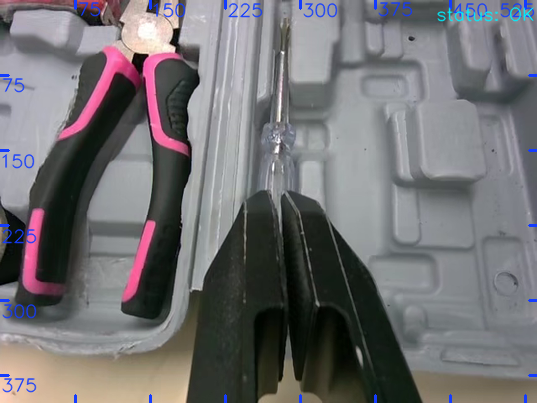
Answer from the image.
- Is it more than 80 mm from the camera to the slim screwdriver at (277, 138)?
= Yes
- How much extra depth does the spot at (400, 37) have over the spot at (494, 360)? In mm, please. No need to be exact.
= 48
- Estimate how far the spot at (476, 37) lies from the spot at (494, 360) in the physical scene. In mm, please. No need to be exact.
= 116
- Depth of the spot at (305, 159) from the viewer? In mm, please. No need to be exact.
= 129
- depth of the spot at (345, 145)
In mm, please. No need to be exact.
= 135
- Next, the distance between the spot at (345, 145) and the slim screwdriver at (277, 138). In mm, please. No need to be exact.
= 31
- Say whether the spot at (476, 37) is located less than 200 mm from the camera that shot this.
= Yes
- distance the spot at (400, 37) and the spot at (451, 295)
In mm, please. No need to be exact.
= 109
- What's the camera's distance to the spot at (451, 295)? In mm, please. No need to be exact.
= 114
